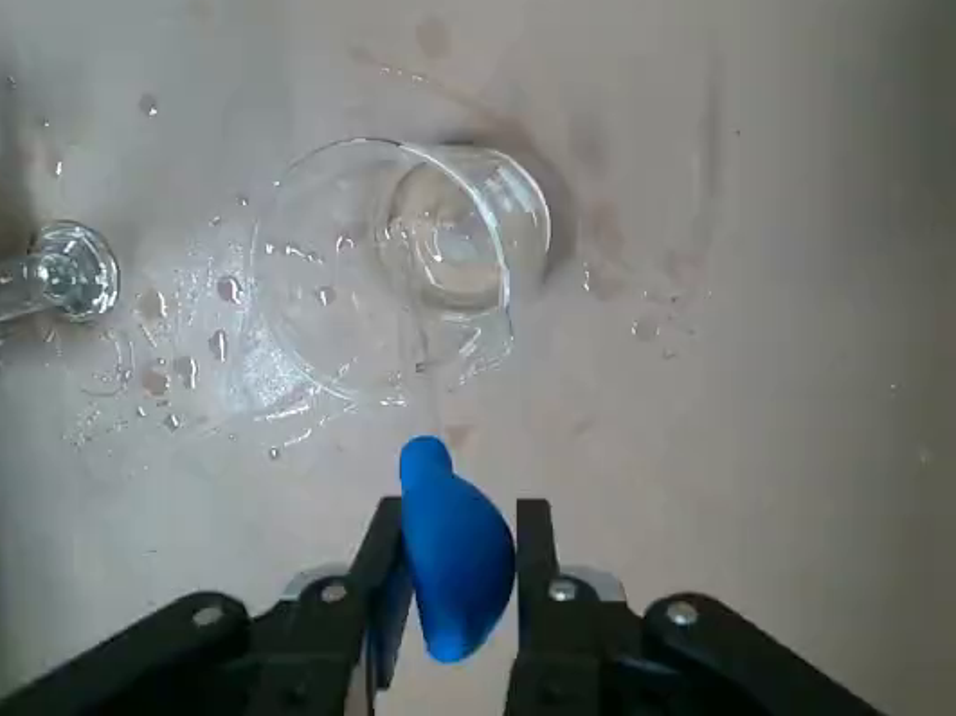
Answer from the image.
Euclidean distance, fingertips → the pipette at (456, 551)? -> About 2.0 cm from the pipette at (456, 551).
